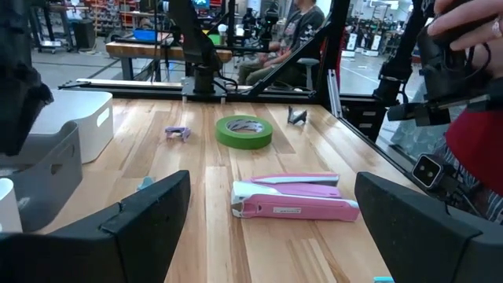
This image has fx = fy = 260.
If depth is the z coordinate along the optical axis, pointing away from the lens, is the depth of the stapler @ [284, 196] lower than that of the green tape roll? -> yes
Does reaching the green tape roll with the camera take a longer move than reaching the stapler? -> yes
